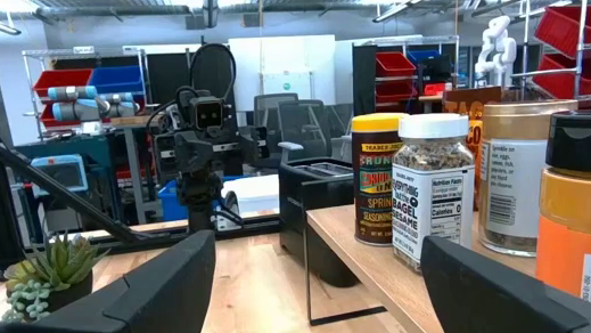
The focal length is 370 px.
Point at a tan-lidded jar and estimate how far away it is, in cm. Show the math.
Pixel: (516, 122)
Endpoints: (521, 254), (530, 103)
Size in the image = sqrt((530 - 521)^2 + (254 - 103)^2) = 151 px
True size ≈ 10.8 cm
Distance from the camera = focal length * true size / size in the image = 370 * 10.8 / 151 = 26.5 cm
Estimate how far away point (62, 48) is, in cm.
485.8
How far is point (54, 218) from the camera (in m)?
2.560
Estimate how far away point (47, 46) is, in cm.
477.6
